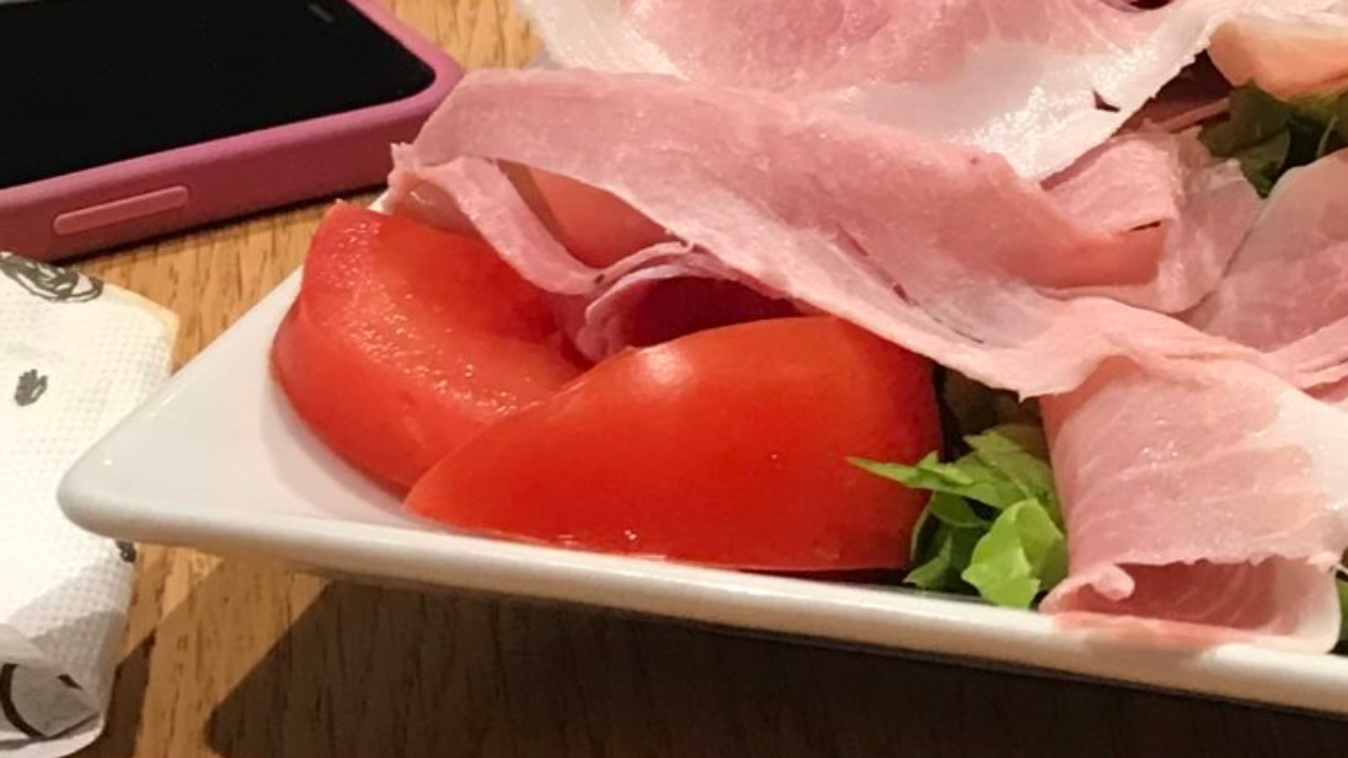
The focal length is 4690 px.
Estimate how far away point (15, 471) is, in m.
0.62
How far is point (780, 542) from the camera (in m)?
0.58
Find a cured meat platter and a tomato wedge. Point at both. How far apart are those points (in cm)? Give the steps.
Cured meat platter: at (1254, 194), depth ≈ 64.1 cm
Tomato wedge: at (709, 453), depth ≈ 58.1 cm
Difference across the image ≈ 7.3 cm
Depth difference = 64.1 − 58.1 = 6.0 cm
Total distance = √(difference across the image² + depth difference²) = √(7.3² + 6.0²) = 9.4 cm
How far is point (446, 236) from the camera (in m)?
0.63
